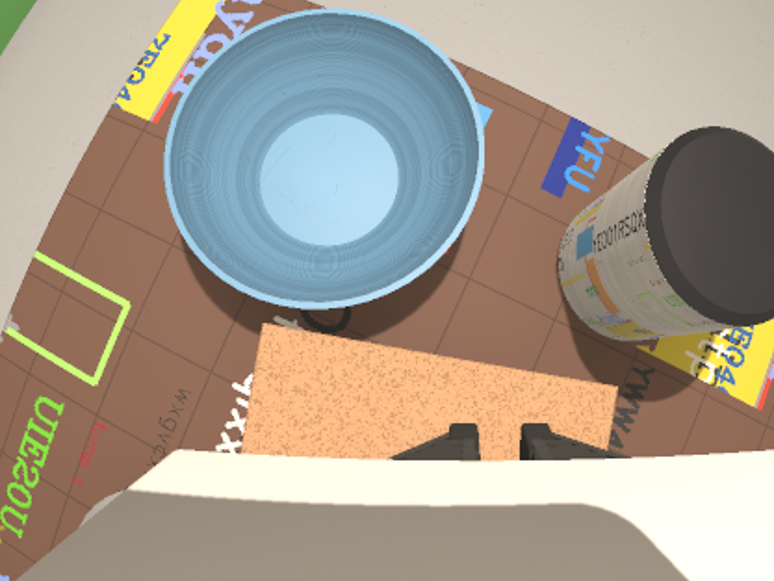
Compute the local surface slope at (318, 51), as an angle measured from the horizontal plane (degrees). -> 55°.
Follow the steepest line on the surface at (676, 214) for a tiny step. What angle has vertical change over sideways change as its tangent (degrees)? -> 0°.
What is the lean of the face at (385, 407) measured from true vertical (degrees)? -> 90°.
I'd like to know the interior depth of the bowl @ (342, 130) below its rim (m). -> 0.044 m.
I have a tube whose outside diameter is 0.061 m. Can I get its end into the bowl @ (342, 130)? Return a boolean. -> True
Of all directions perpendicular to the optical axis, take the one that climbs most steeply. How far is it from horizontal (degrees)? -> 8°.
